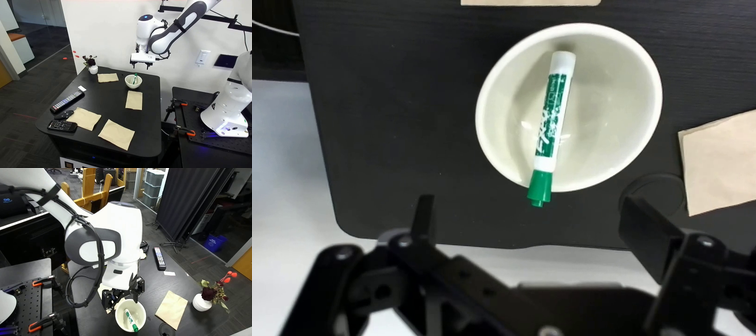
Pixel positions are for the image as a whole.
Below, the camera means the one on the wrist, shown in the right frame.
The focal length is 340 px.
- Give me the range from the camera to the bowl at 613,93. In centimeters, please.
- 26.4 cm
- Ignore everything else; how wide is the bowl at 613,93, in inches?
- 4.9 in
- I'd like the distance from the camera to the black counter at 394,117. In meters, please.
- 0.316 m
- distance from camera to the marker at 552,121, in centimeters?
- 24.5 cm
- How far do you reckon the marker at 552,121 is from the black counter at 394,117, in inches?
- 5.8 in
